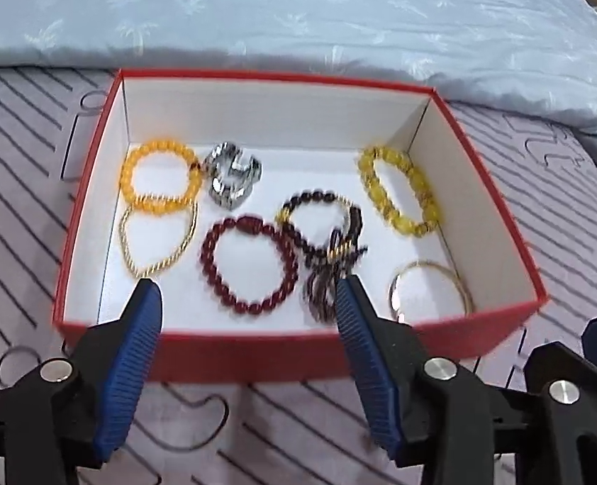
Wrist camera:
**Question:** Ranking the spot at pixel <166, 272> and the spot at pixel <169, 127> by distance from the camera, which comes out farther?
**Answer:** The spot at pixel <169, 127>.

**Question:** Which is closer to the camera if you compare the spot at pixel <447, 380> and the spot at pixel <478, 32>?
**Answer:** The spot at pixel <447, 380>.

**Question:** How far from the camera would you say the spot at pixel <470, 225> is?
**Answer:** 10.5 inches.

